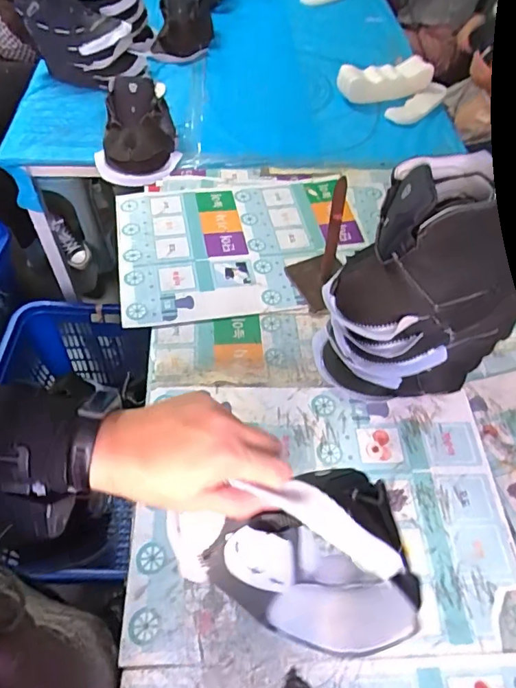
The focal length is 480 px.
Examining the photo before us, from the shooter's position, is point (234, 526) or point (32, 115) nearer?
point (234, 526)

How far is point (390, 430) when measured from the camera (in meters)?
0.78

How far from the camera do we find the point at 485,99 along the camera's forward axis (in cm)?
170.4

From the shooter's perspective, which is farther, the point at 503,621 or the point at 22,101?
the point at 22,101

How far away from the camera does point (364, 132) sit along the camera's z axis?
133.7cm

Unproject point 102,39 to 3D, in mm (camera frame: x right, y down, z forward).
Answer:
(-430, -843, 1332)

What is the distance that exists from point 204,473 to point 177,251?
73.8cm

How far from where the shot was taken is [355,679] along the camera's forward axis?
58.2 centimetres

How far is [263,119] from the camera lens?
1.44 meters

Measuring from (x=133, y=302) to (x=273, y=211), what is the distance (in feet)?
1.34

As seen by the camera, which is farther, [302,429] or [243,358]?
[243,358]

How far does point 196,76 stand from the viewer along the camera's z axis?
1511 mm

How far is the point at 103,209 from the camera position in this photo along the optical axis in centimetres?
227.6

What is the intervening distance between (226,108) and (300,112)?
8.81 inches

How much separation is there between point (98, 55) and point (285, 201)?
0.73 m

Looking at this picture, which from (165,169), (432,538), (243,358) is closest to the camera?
(432,538)

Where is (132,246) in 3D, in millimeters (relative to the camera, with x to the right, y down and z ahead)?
(-264, -205, 1008)

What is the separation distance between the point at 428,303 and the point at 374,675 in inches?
18.56

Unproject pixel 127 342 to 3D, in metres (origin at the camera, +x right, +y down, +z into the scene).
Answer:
(-0.407, -0.003, 1.505)

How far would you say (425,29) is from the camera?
90.27 inches

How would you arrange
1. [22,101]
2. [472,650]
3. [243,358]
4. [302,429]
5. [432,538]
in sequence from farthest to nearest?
[22,101] > [243,358] > [302,429] > [432,538] > [472,650]

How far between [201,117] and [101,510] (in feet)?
3.71

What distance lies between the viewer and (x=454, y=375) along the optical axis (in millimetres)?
800
